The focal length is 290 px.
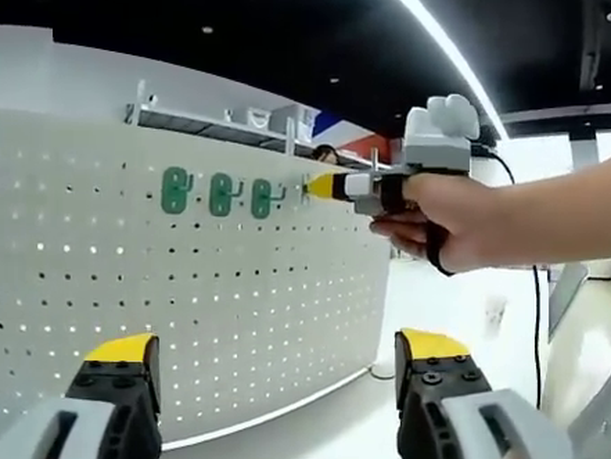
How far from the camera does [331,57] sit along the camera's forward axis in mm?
2733

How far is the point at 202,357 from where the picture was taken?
0.290 m

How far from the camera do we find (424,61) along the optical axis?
2.806 metres

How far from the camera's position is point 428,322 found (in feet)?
2.611

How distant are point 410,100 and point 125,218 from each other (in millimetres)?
4287

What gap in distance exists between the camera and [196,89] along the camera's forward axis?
2638 mm

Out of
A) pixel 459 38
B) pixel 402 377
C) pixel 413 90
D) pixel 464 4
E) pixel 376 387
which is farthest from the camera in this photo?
pixel 413 90

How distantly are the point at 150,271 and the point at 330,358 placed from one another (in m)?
0.320

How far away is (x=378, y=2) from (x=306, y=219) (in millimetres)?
2537

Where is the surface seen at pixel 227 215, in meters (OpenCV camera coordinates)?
(-0.081, -0.014, 0.300)

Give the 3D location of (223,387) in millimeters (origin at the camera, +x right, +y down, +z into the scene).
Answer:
(-93, 195, 310)

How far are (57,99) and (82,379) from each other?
287.0cm

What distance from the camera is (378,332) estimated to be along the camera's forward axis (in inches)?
21.36

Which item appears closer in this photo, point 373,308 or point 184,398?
point 184,398

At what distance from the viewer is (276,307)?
0.356m

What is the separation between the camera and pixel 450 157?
0.233m

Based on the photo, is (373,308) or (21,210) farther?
(373,308)

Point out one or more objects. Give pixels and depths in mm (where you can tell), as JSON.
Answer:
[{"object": "white perforated mounting plate", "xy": [104, 278], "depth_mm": 215}, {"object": "white table", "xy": [298, 458]}, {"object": "cable", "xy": [536, 286]}]
